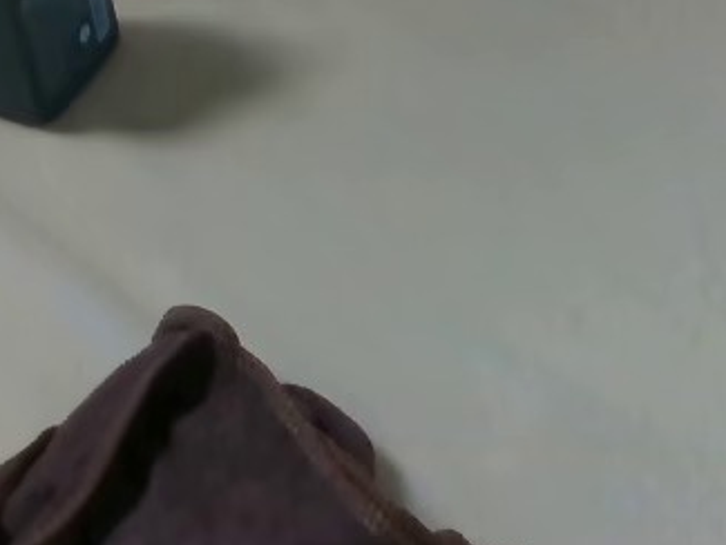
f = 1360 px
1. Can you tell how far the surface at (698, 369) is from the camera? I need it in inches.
18.2 inches
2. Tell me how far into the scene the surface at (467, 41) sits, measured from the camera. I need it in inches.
22.7 inches
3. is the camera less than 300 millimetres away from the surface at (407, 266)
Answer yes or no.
no
